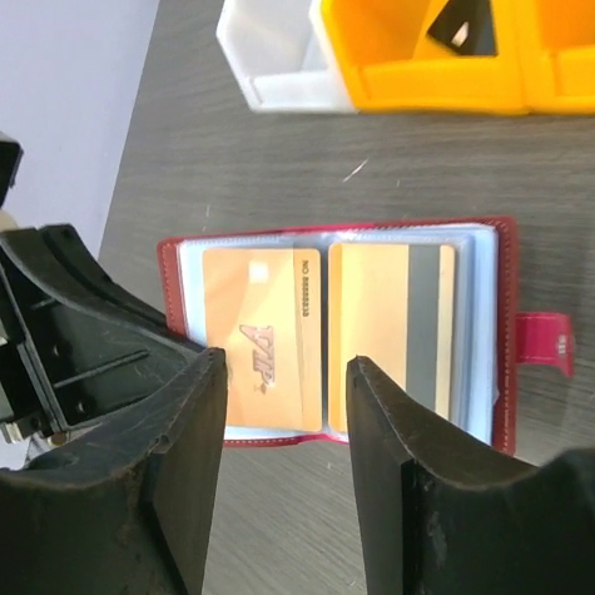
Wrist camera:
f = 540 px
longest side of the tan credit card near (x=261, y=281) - 8.0 cm
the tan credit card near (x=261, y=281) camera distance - 23.3 cm
